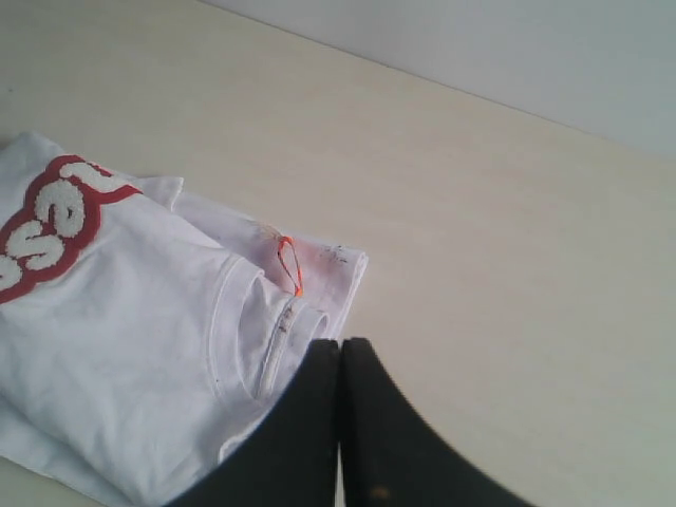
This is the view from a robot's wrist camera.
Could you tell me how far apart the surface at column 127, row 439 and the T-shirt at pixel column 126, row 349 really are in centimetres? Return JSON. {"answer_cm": 6.4}
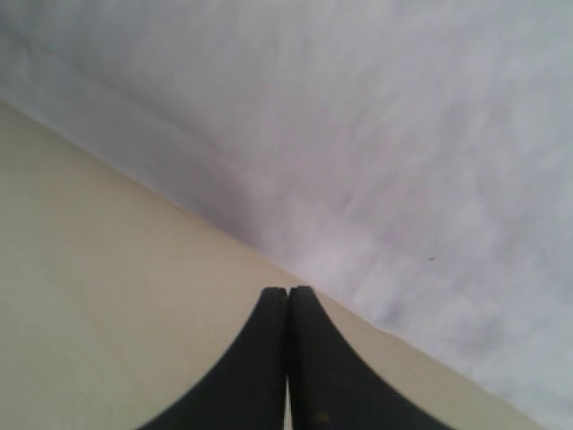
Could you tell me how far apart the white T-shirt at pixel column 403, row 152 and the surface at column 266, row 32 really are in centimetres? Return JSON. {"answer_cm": 5.7}
